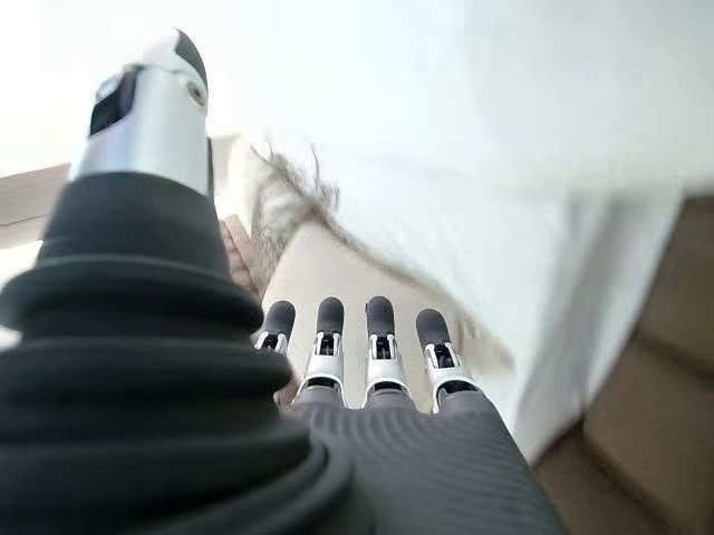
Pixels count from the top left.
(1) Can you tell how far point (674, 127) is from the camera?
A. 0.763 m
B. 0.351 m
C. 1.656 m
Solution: B
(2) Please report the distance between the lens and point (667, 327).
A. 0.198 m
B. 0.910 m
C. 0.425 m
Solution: C
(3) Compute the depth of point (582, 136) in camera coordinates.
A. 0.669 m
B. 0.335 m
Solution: B
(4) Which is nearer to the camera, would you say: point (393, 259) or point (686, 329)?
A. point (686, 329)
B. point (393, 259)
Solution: A
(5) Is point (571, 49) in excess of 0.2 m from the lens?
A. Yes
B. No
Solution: A
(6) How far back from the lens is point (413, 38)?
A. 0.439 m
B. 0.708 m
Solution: A
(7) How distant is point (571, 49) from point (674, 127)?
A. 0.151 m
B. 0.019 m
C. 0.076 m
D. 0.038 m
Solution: A
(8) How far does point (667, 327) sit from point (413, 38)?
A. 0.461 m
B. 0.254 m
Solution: A
